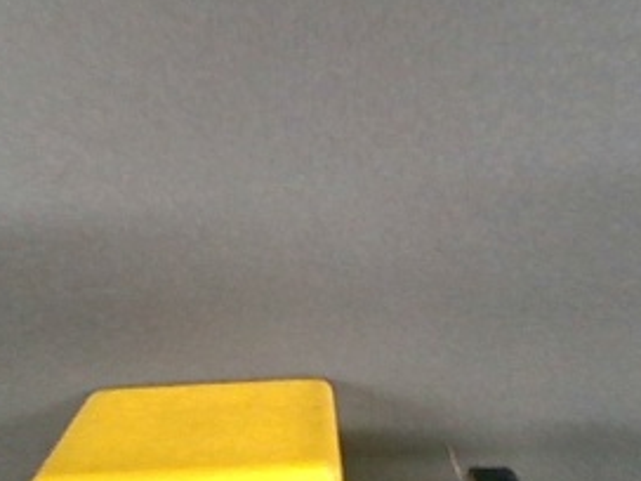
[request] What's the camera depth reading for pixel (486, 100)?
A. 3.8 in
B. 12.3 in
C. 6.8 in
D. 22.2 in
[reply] C
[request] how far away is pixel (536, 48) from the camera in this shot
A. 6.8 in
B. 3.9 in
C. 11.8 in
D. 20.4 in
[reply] A
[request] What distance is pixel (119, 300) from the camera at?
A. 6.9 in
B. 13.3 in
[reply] A
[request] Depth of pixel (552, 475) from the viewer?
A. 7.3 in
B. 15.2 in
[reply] A
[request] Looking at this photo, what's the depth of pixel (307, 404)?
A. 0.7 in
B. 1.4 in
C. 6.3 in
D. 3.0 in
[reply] C
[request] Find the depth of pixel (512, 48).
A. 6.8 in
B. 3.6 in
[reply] A
